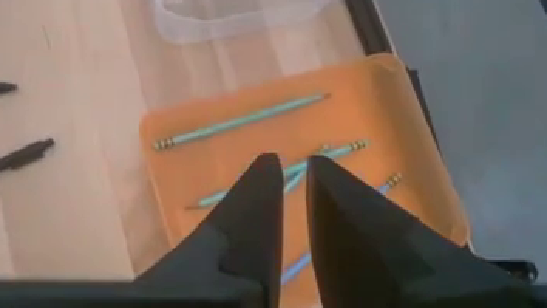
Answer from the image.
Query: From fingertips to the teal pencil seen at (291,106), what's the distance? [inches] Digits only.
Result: 15.4
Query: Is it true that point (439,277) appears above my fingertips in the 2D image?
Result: no
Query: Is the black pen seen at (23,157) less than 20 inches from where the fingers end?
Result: yes
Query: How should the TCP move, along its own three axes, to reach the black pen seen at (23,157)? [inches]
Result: left 7.8 / down 5.6 / forward 11.7
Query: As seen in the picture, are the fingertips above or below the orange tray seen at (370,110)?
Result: below
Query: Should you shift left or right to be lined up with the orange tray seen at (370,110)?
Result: right
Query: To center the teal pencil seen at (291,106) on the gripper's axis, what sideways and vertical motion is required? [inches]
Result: right 1.7 / down 4.8
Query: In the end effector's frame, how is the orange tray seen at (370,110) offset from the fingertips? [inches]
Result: right 4.9 / down 5.2 / forward 14.9
